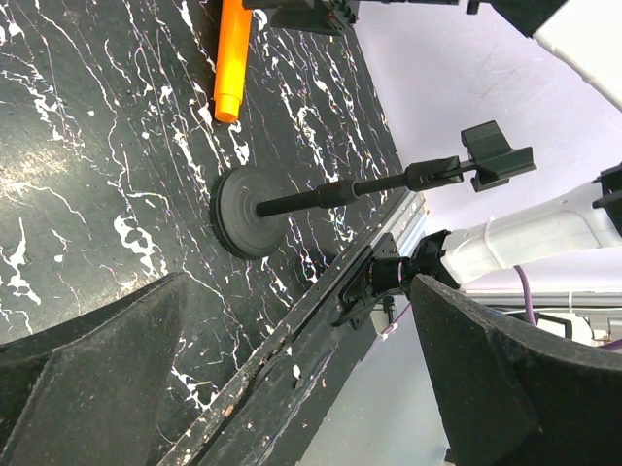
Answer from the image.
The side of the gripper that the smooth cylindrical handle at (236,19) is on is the left.
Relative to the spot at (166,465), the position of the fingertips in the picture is higher.
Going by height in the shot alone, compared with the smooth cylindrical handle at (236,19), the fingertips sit lower.
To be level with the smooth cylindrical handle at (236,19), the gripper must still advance 372 mm.
